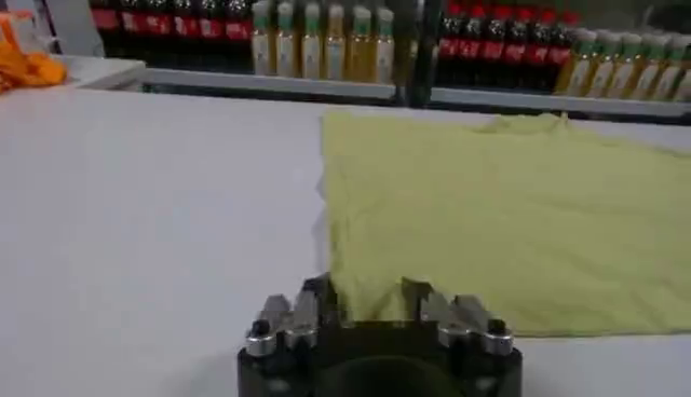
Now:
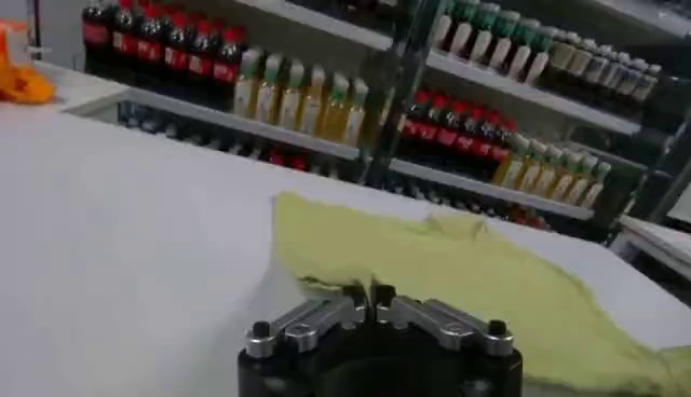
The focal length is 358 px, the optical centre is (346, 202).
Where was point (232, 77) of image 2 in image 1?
[247, 34]
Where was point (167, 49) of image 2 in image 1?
[177, 18]
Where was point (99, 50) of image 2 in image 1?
[114, 35]
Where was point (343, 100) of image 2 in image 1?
[368, 33]
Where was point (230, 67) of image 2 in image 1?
[243, 23]
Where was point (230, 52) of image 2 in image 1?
[239, 7]
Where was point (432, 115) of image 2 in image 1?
[472, 28]
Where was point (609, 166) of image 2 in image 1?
out of view
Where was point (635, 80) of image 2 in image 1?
out of view
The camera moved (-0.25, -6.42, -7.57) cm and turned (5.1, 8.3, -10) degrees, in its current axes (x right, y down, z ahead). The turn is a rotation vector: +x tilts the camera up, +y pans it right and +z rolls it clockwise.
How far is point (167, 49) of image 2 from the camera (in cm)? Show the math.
Same point in image 1: (177, 18)
Lens distortion: small
With the camera's turn undone = (177, 18) rotated by (-5.1, -8.3, 10) degrees = (153, 13)
Shift in y = 13 - 49 = -36 px
Pixels from centre = 13 - 202 = -189 px
Depth = (focal length * move down - pixels from centre * move ahead) / shift = (358 * (-6.42) - (-189) * (-7.57)) / (-36) = (-2298.36 - 1430.73) / (-36) = -3729.09 / (-36) = 103.6 cm
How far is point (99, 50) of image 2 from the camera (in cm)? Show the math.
Same point in image 1: (114, 35)
Lens distortion: small
With the camera's turn undone = (114, 35) rotated by (-5.1, -8.3, 10) degrees = (79, 13)
Shift in y = 13 - 50 = -37 px
Pixels from centre = 13 - 202 = -189 px
Depth = (focal length * move down - pixels from centre * move ahead) / shift = (358 * (-6.42) - (-189) * (-7.57)) / (-37) = (-2298.36 - 1430.73) / (-37) = -3729.09 / (-37) = 100.8 cm
